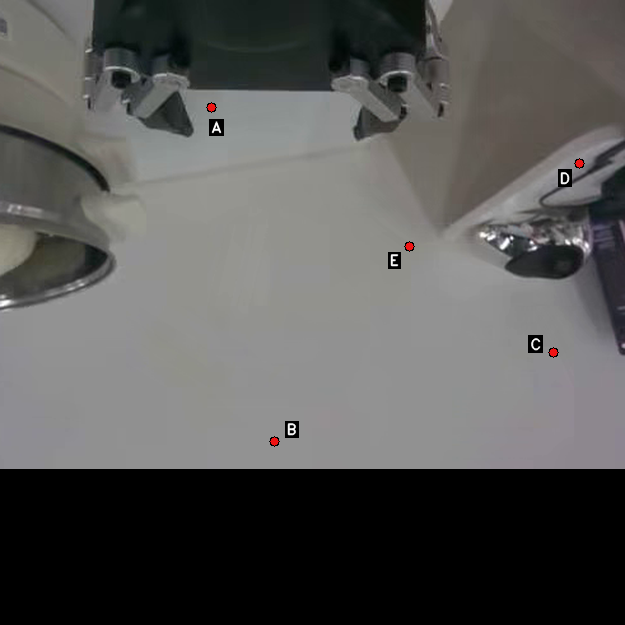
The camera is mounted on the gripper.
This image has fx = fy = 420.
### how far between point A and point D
About 17.9 in.

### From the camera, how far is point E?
It's about 29.4 in away.

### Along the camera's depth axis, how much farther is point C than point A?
That's about 6.4 in.

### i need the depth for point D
Somewhere near 19.2 in.

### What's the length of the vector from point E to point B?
They're about 15.2 in apart.

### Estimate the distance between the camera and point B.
About 24.9 in from the camera.

